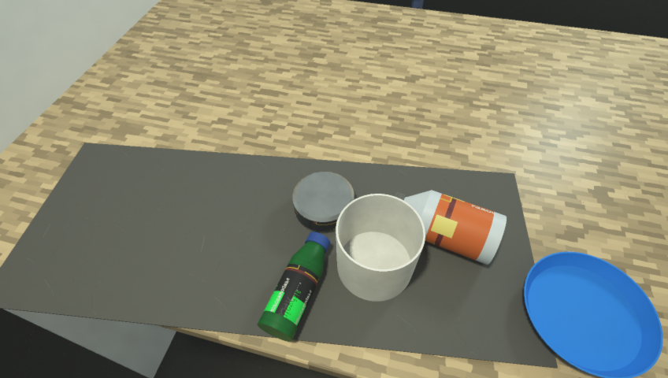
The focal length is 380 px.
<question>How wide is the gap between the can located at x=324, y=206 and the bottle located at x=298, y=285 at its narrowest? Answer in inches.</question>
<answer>0.7</answer>
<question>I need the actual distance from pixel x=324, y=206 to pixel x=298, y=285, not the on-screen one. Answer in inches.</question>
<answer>4.6</answer>
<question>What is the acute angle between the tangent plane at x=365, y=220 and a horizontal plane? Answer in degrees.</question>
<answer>89</answer>
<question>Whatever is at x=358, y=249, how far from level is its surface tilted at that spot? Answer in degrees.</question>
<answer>0</answer>
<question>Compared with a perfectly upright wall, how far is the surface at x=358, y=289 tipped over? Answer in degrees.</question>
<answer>1</answer>
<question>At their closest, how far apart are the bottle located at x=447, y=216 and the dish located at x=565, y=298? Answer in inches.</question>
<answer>1.8</answer>
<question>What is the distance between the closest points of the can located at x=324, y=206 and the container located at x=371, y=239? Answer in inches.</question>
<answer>0.8</answer>
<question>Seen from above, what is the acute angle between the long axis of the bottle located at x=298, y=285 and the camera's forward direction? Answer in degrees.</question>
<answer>23</answer>
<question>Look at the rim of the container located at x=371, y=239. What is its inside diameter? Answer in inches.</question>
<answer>3.7</answer>
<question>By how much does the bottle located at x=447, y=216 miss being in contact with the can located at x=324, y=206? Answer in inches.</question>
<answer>2.0</answer>
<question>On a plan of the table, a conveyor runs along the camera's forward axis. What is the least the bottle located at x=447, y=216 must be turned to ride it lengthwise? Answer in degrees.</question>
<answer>64</answer>
